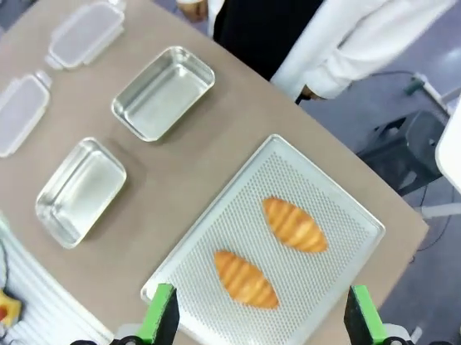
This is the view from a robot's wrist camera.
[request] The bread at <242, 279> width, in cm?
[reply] 6.9
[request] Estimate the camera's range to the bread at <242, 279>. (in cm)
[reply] 50.5
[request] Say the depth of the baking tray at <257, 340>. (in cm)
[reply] 54.4
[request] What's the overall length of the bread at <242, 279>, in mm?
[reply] 140
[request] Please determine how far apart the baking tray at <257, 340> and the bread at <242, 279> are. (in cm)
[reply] 14.2
